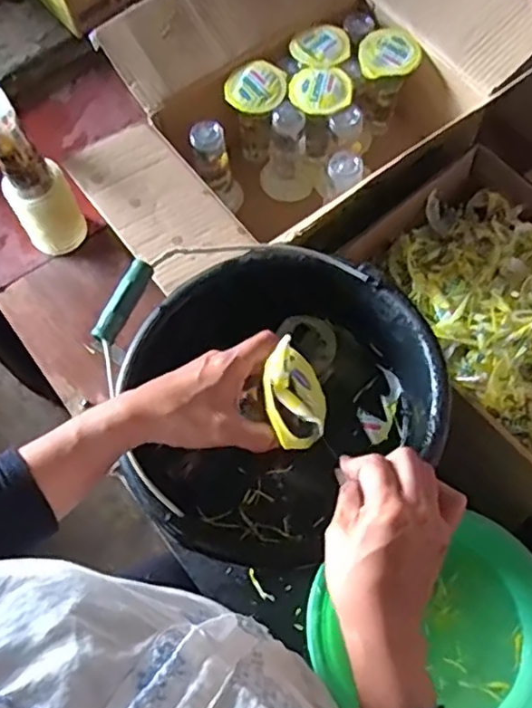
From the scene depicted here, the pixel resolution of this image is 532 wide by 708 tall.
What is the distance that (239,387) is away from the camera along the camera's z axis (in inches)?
17.75

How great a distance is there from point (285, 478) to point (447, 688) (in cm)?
26.3

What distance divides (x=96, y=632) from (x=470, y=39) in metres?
0.81

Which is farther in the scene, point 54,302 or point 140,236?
point 54,302

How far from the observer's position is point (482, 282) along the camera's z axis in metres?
0.64

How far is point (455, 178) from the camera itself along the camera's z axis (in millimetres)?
731

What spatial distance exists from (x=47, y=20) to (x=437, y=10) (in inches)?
22.75

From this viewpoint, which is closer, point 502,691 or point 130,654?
point 130,654

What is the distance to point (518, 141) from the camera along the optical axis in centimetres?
93.8

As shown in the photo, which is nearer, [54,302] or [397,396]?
[397,396]

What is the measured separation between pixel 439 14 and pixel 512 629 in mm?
731

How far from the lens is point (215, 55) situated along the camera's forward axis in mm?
777

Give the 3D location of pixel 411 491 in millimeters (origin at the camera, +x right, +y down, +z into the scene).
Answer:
(95, 91, 399)

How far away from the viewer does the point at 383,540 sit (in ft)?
1.25

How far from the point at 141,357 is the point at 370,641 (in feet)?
0.99

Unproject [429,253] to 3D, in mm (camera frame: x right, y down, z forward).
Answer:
(177, -107, 683)

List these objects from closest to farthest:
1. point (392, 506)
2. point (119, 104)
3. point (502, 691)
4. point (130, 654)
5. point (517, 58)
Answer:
1. point (130, 654)
2. point (392, 506)
3. point (502, 691)
4. point (517, 58)
5. point (119, 104)

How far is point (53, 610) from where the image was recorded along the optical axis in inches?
9.46

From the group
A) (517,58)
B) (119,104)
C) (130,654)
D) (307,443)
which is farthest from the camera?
(119,104)

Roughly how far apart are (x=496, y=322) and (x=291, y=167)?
1.180 ft

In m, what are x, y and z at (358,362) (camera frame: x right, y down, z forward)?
(0.090, 0.010, 0.602)

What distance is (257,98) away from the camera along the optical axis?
78.0cm

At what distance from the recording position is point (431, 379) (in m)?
0.52
